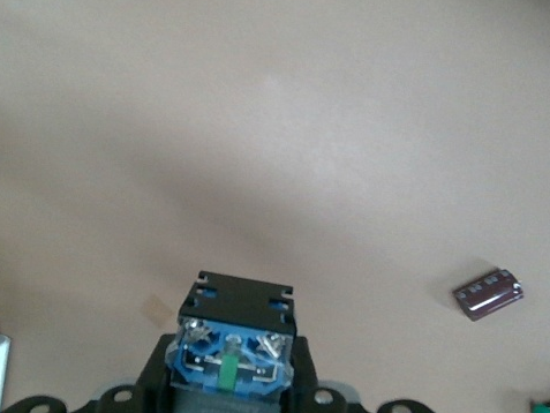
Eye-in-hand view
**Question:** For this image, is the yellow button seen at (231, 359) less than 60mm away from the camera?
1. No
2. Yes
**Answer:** 1

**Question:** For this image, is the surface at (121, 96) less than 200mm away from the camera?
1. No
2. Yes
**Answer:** 1

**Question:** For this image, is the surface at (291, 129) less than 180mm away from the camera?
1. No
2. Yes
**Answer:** 1

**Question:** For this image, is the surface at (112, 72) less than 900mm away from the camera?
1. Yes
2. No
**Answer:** 1

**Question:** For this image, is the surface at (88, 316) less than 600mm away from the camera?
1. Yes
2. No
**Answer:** 1

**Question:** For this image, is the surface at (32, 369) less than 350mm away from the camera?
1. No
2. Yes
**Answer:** 1

